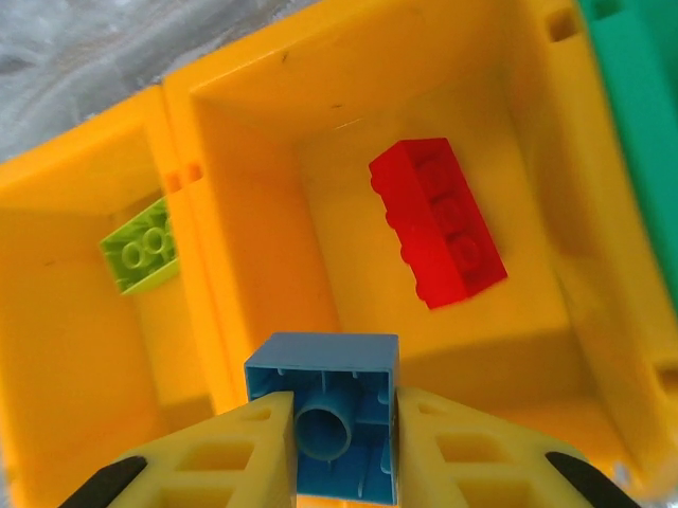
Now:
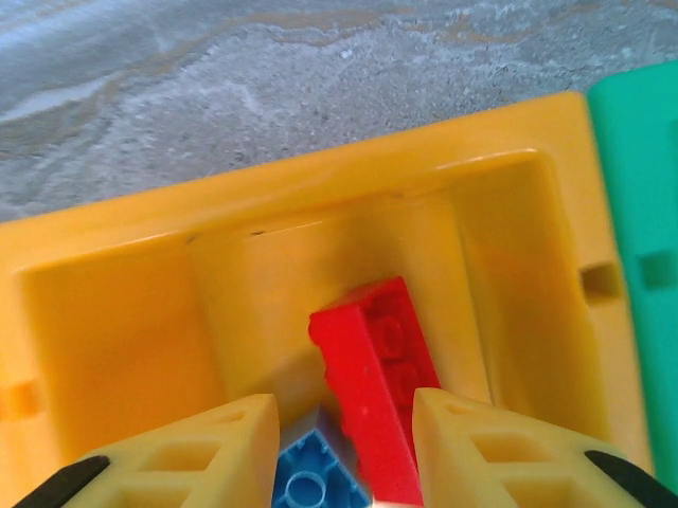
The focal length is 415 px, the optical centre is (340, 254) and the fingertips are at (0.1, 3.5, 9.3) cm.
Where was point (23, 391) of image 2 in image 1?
[193, 166]
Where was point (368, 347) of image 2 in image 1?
[415, 185]
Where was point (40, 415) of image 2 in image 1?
[203, 178]
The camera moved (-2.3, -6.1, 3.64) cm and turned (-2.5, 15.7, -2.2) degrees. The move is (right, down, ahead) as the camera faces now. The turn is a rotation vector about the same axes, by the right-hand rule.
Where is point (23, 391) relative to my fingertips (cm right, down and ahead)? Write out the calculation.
In image 1: (193, 166)
Lens distortion: small
Without the rotation = (193, 166) rotated by (2.5, -15.7, 2.2) degrees = (49, 123)
Parallax in y = 123 − 391 = -268 px
Pixels from centre = 123 − 254 = -131 px
Depth = (focal length × move down − pixels from centre × move ahead) ÷ parallax = (415 × (-6.1) − (-131) × 3.64) ÷ (-268) = (-2531.5 − (-476.84)) ÷ (-268) = -2054.66 ÷ (-268) = 7.7 cm
Right of the camera = (x − centre x) × depth ÷ focal length = (23 − 340) × 7.7 ÷ 415 = -5.9 cm
Down from the camera = (y − centre y) × depth ÷ focal length = (391 − 254) × 7.7 ÷ 415 = 2.5 cm
From the fingertips = (right, down, depth) − fingertips = (-5.9, 2.5, 7.7) − (0.1, 3.5, 9.3) = (-6.0, -1.0, -1.6) cm
Between the fingers? no
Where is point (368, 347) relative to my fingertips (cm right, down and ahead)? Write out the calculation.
In image 1: (415, 185)
Lens distortion: small
Without the rotation = (415, 185) rotated by (2.5, -15.7, 2.2) degrees = (303, 168)
Parallax in y = 168 − 347 = -179 px
Pixels from centre = 168 − 254 = -86 px
Depth = (focal length × move down − pixels from centre × move ahead) ÷ parallax = (415 × (-6.1) − (-86) × 3.64) ÷ (-179) = (-2531.5 − (-313.04)) ÷ (-179) = -2218.46 ÷ (-179) = 12.4 cm
Right of the camera = (x − centre x) × depth ÷ focal length = (368 − 340) × 12.4 ÷ 415 = 0.8 cm
Down from the camera = (y − centre y) × depth ÷ focal length = (347 − 254) × 12.4 ÷ 415 = 2.8 cm
From the fingertips = (right, down, depth) − fingertips = (0.8, 2.8, 12.4) − (0.1, 3.5, 9.3) = (0.7, -0.7, 3.1) cm
Between the fingers? no
